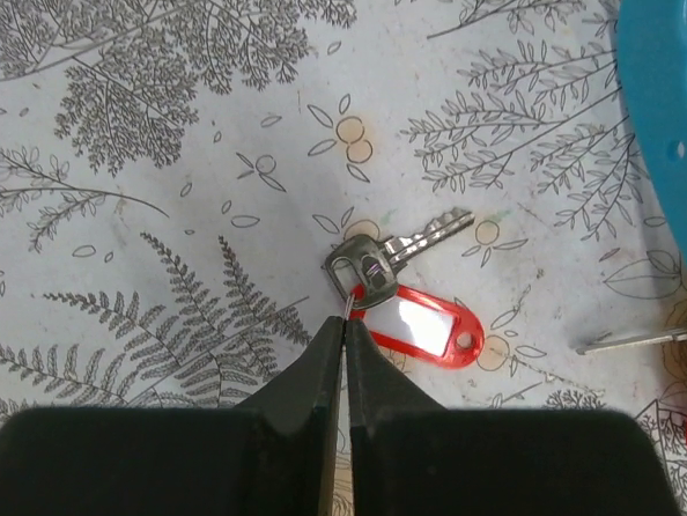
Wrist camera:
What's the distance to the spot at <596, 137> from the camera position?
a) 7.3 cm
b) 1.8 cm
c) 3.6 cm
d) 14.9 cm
d)
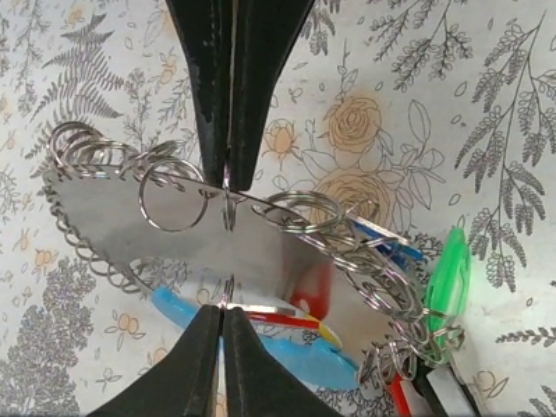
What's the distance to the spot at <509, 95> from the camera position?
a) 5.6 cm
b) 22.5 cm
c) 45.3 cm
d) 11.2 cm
b)
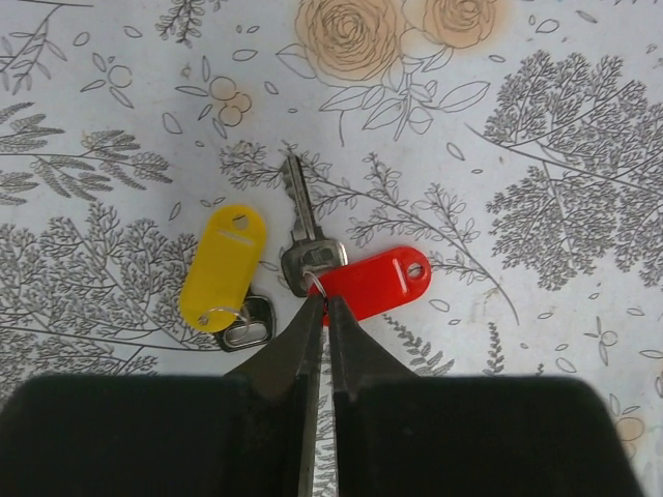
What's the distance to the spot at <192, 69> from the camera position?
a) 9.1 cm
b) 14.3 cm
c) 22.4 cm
b)
